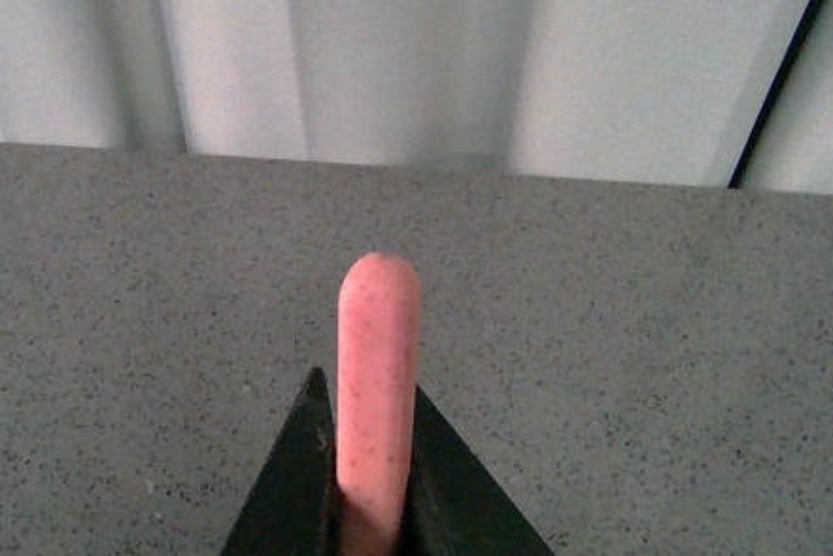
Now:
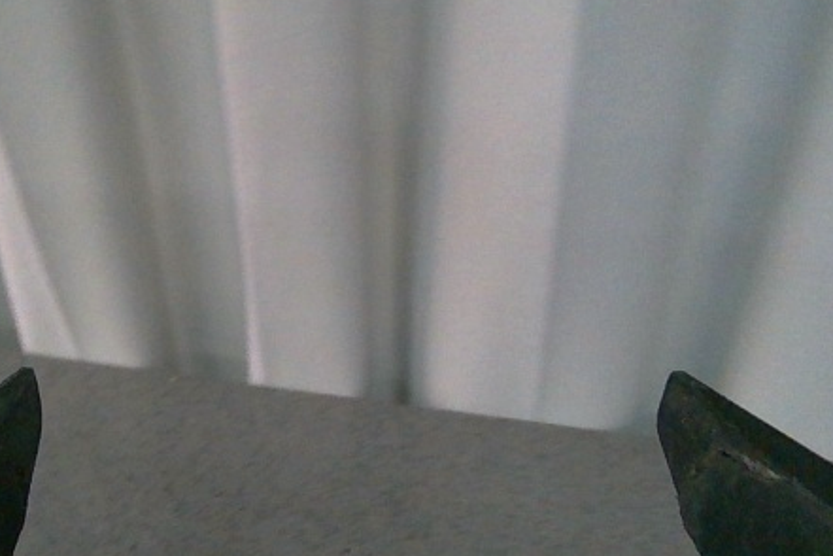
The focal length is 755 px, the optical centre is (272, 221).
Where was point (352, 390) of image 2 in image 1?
[102, 144]
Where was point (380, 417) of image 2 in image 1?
[126, 169]
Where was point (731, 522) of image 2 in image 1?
on the gripper
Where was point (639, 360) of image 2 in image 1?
[413, 86]
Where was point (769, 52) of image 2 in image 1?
out of view
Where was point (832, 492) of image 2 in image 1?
on the gripper
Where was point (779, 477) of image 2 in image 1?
on the gripper
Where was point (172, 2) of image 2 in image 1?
out of view
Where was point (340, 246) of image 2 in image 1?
out of view
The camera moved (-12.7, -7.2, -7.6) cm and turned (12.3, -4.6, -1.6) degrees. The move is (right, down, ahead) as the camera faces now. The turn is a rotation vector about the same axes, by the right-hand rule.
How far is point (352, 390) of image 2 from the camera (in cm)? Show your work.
Same point in image 1: (102, 144)
Lens distortion: small
With the camera's turn undone = (102, 144) rotated by (-12.3, 4.6, 1.6) degrees = (165, 303)
Disparity in x = 165 - 352 = -187 px
Pixels from centre = 165 - 272 = -107 px
Depth = (focal length * move right - pixels from centre * move ahead) / disparity = (755 * (-12.7) - (-107) * (-7.6)) / (-187) = (-9588.5 - 813.2) / (-187) = -10401.7 / (-187) = 55.6 cm
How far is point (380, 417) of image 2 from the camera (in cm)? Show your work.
Same point in image 1: (126, 169)
Lens distortion: small
With the camera's turn undone = (126, 169) rotated by (-12.3, 4.6, 1.6) degrees = (187, 328)
Disparity in x = 187 - 380 = -193 px
Pixels from centre = 187 - 272 = -85 px
Depth = (focal length * move right - pixels from centre * move ahead) / disparity = (755 * (-12.7) - (-85) * (-7.6)) / (-193) = (-9588.5 - 646) / (-193) = -10234.5 / (-193) = 53.0 cm
